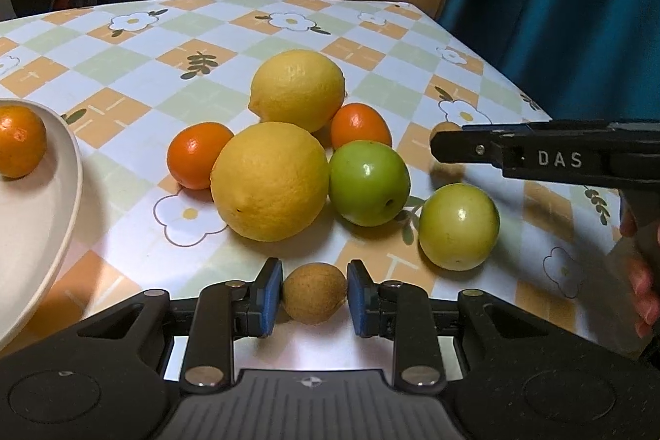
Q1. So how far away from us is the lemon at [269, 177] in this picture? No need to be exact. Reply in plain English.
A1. It's 16 centimeters away.

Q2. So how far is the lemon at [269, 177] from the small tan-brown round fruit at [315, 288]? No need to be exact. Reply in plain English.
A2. About 5 centimeters.

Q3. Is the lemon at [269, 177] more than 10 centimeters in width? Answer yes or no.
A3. no

